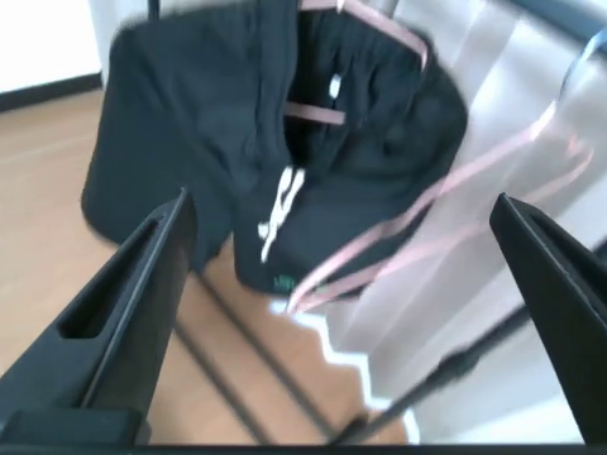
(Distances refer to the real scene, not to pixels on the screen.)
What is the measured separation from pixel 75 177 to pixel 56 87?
505 mm

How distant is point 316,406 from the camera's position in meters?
1.22

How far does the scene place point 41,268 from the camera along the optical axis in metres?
1.32

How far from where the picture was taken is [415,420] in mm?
1222

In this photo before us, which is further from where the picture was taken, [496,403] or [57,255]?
[57,255]

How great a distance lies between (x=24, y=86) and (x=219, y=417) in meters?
1.52

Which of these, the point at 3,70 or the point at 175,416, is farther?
the point at 3,70

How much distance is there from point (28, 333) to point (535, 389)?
1.33 m

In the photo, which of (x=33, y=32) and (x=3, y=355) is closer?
(x=3, y=355)

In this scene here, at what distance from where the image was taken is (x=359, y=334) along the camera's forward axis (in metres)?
1.25

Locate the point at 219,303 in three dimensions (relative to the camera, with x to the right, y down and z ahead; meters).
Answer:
(-0.277, 0.254, 1.350)

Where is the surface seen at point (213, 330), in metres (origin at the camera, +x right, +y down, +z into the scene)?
(-0.286, 0.327, 1.294)

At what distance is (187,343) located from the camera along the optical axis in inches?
49.50

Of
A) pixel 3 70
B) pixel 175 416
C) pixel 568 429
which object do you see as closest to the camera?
pixel 568 429

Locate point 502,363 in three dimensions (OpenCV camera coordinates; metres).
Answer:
(0.415, 0.284, 0.830)

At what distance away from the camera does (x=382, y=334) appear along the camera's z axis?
1.15 meters

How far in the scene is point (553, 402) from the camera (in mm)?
775

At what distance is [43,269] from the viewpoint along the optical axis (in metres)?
1.32

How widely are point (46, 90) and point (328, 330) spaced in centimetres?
154.6

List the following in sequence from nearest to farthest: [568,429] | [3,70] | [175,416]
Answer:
[568,429] < [175,416] < [3,70]

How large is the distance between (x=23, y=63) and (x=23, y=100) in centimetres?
15.6

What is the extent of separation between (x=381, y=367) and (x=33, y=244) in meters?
1.20

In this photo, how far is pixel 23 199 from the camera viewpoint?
4.770 ft
